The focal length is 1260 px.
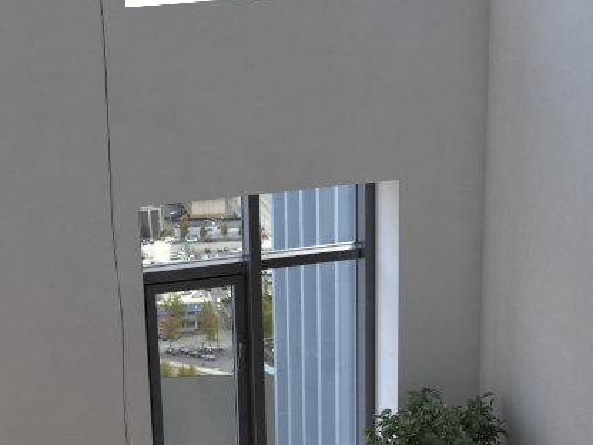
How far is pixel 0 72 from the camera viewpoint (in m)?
5.56

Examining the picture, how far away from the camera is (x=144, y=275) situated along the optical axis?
6490mm

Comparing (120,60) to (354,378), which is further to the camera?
(354,378)

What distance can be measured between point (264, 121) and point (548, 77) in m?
1.30

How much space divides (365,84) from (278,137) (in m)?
0.48

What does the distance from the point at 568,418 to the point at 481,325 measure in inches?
36.8

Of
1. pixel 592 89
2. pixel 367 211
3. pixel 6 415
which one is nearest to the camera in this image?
pixel 592 89

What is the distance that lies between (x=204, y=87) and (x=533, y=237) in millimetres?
1667

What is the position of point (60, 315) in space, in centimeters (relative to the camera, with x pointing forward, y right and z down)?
(600, -113, 45)

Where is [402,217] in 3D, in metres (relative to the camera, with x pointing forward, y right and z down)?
(6.35, 0.52, -0.03)

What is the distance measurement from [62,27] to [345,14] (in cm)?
133

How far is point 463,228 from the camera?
6.47m

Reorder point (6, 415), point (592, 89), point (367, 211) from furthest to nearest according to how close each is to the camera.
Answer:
point (367, 211) > point (6, 415) > point (592, 89)

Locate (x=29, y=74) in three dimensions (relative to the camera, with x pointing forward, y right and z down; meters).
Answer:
(5.60, -1.20, -0.67)

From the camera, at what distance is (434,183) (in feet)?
20.8

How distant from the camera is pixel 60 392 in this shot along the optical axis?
6.13 metres

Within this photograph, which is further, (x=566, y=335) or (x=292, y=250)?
(x=292, y=250)

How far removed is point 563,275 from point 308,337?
169 cm

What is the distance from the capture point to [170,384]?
6.80 meters

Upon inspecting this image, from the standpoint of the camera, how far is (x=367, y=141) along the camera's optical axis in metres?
6.17

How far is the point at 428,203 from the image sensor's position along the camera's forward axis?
6368 millimetres

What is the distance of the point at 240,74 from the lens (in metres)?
5.88

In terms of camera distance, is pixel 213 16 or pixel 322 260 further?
pixel 322 260
